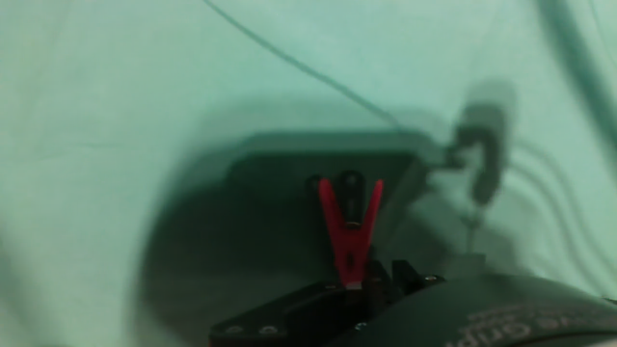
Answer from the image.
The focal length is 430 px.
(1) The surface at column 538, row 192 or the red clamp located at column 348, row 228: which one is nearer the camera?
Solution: red clamp located at column 348, row 228
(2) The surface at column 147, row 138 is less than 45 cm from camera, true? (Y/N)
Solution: Y
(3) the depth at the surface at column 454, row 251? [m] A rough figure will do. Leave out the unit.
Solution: 0.23
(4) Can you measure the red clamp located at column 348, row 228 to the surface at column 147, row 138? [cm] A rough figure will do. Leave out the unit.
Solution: 10
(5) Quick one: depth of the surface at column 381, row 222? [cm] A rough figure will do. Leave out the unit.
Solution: 22
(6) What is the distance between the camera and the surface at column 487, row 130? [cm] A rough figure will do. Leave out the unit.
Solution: 22
